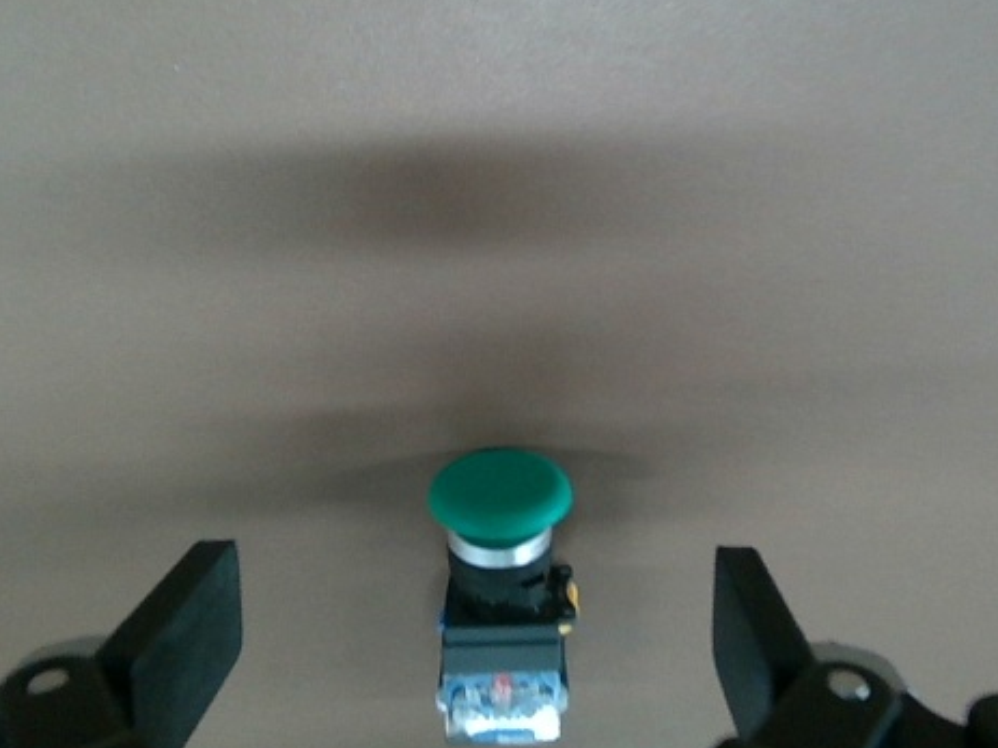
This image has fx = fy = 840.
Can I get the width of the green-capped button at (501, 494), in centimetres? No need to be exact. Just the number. 4
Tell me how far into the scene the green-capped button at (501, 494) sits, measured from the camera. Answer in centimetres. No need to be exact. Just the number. 22
